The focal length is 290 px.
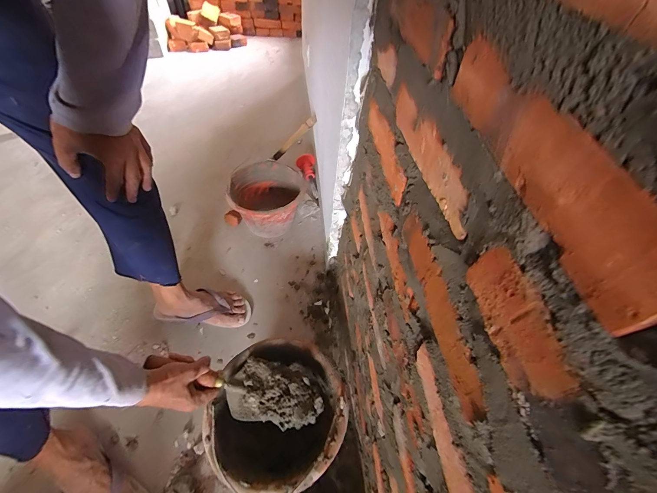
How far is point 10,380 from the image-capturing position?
0.906 ft

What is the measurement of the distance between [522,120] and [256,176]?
955mm

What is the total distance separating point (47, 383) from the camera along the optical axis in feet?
1.000

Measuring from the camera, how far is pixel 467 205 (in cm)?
20.5

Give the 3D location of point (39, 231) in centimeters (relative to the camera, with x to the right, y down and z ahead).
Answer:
(-92.3, -4.9, 93.0)

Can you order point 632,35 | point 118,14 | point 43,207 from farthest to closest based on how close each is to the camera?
point 43,207 → point 118,14 → point 632,35

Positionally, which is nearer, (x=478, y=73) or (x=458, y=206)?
(x=478, y=73)

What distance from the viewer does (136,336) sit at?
758 millimetres

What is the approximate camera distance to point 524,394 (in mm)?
153

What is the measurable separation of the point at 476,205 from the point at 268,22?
2361 millimetres

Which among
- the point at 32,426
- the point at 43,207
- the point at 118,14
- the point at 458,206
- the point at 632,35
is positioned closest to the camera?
the point at 632,35

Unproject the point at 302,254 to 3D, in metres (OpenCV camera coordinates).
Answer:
(-0.086, 0.028, 0.951)

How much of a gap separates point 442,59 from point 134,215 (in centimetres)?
55.0

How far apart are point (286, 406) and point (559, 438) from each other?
452 mm

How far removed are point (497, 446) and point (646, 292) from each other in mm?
130

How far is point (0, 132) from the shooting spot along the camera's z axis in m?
1.292

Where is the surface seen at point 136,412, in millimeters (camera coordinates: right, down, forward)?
(-424, 368, 643)

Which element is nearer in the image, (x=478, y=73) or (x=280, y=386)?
(x=478, y=73)

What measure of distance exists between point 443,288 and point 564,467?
0.422 feet

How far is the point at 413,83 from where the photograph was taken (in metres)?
0.277

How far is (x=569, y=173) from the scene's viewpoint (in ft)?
0.413

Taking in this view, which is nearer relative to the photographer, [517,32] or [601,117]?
[601,117]

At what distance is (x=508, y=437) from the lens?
16.9 centimetres
